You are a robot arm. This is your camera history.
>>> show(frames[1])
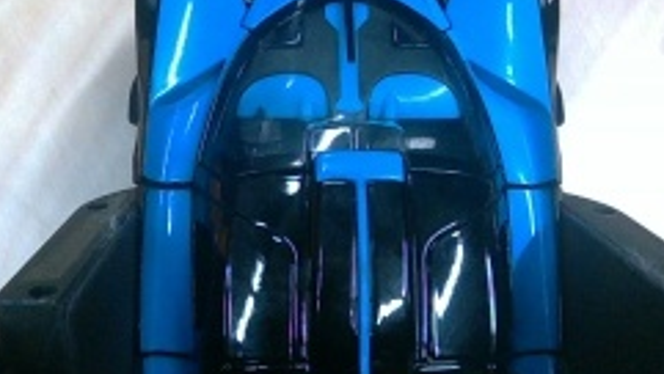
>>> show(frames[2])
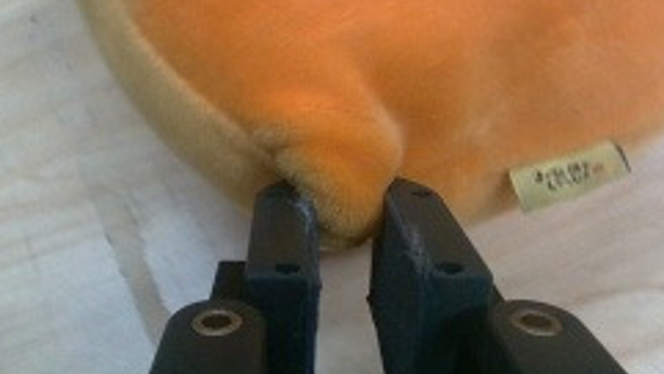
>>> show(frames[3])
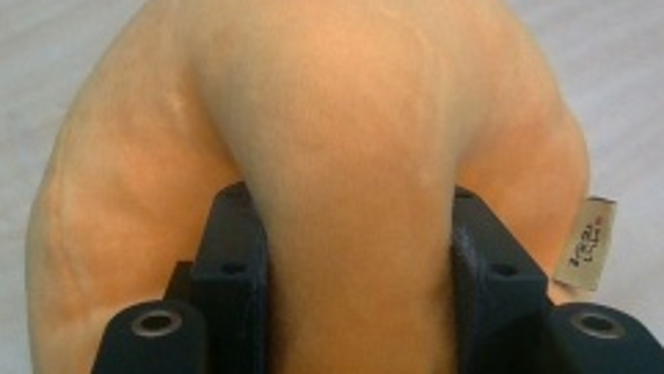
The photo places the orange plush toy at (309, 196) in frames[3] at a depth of 8.3 centimeters.
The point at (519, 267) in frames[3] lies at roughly 8.1 centimeters from the camera.
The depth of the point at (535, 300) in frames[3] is 7.9 centimeters.
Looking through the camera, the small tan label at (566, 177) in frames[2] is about 14.6 centimeters away.
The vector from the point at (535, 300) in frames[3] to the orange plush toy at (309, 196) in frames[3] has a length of 3.3 centimeters.
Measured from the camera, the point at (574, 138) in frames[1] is 16.0 centimeters away.
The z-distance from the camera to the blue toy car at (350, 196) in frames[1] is 7.8 centimeters.
